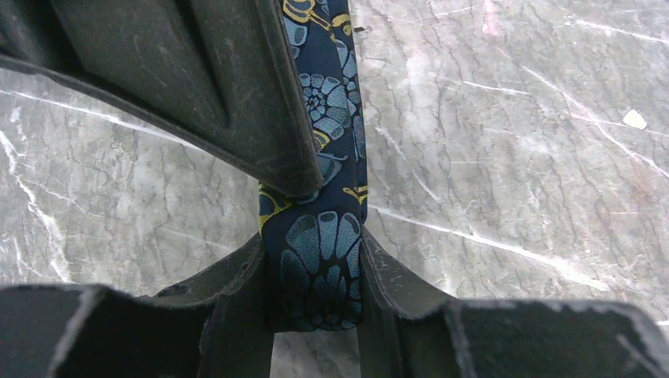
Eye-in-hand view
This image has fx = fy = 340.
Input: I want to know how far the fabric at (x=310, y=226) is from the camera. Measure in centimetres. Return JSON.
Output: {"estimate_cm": 11.6}
